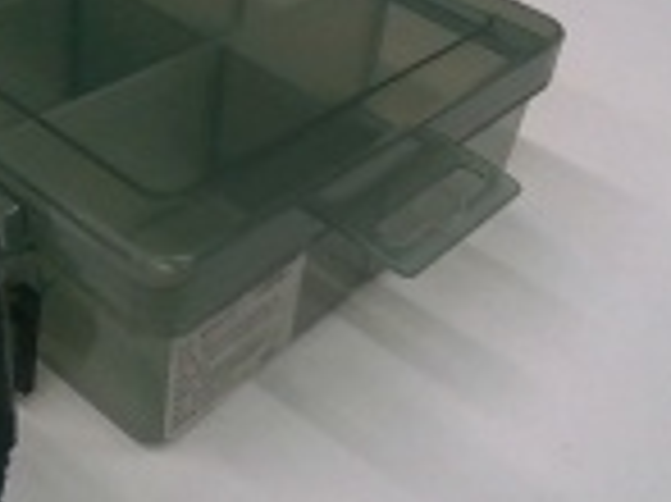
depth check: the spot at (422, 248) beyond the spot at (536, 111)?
No
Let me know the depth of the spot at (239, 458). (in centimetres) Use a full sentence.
The depth of the spot at (239, 458) is 18.3 cm.
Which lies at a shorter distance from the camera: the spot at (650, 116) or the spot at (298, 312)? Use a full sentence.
Comparing how far the spot at (650, 116) and the spot at (298, 312) are from the camera, the nearer is the spot at (298, 312).
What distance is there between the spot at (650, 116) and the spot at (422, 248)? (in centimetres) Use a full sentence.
Between the spot at (650, 116) and the spot at (422, 248), the distance is 14.9 cm.
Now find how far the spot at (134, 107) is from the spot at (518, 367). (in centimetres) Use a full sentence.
Taking depth into account, the spot at (518, 367) and the spot at (134, 107) are 9.7 cm apart.
